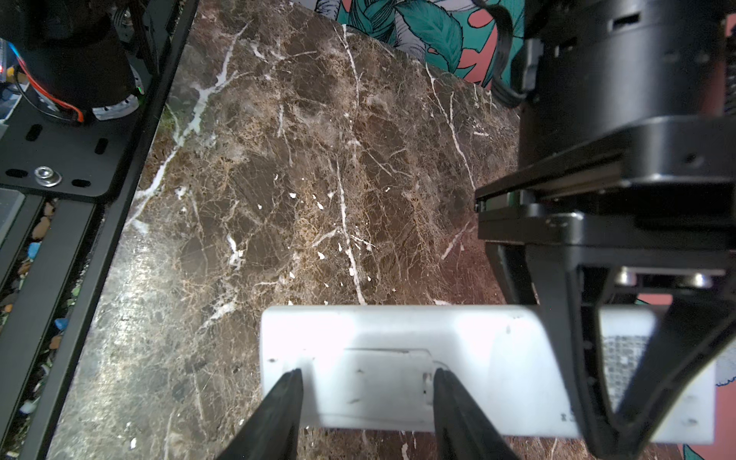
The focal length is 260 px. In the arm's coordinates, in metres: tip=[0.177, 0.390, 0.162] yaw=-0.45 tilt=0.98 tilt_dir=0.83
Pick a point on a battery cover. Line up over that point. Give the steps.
Battery cover: at (386, 378)
Going straight down, the gripper lands at: (351, 384)
Offset right in the picture ≈ 0.013 m
Offset up in the picture ≈ 0.003 m
Picture right, in the arm's axes = (cos(yaw), sin(yaw)) = (cos(-0.45), sin(-0.45)) = (0.900, -0.435)
Picture up, in the arm's axes = (-sin(yaw), cos(yaw)) = (0.435, 0.900)
Move = offset right · picture right + offset up · picture up = 0.013 · (0.900, -0.435) + 0.003 · (0.435, 0.900) = (0.013, -0.003) m
New position = tip + move = (0.177, 0.390) + (0.013, -0.003) = (0.190, 0.387) m
Length of the move = √(0.013² + (-0.003)²) = 0.013 m
Lined up before moving (within 0.02 m)? 0.013 < 0.02, so yes
